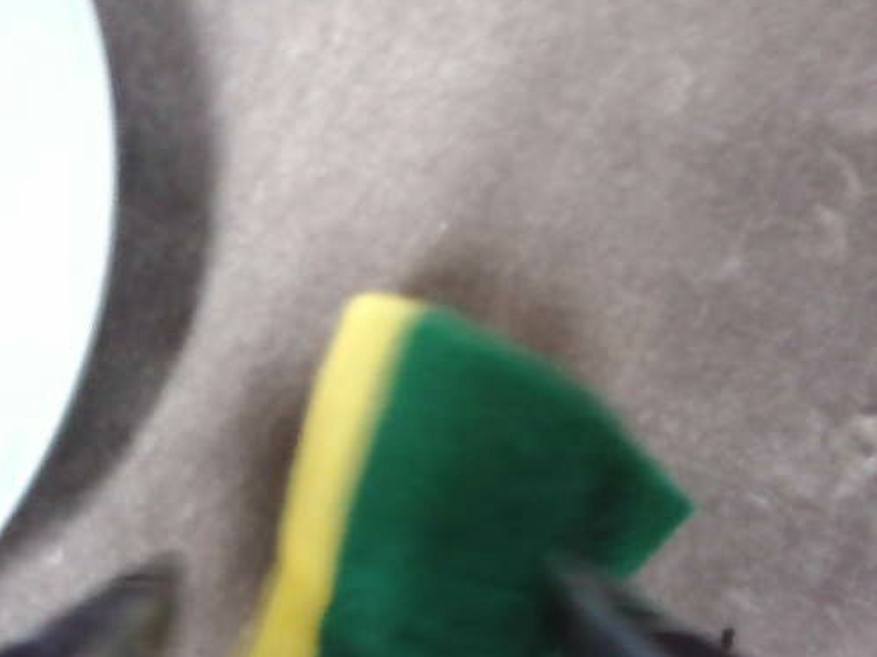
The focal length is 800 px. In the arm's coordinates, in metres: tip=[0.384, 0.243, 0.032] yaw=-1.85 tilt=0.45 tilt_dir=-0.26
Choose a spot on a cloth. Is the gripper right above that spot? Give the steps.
Cloth: pixel (450, 613)
Where the gripper would land: (365, 570)
Error right in the picture ≈ 0.014 m
Error up in the picture ≈ -0.008 m
Picture right, in the arm's axes = (cos(yaw), sin(yaw)) = (cos(-1.85), sin(-1.85)) = (-0.276, -0.961)
Picture up, in the arm's axes = (-sin(yaw), cos(yaw)) = (0.961, -0.276)
Move = error right · picture right + error up · picture up = 0.014 · (-0.276, -0.961) + (-0.008) · (0.961, -0.276) = (-0.012, -0.011) m
New position = tip + move = (0.384, 0.243) + (-0.012, -0.011) = (0.372, 0.232) m
Distance to move = √((-0.012)² + (-0.011)²) = 0.016 m
Lined up (within 0.02 m)? 0.016 < 0.02, so yes
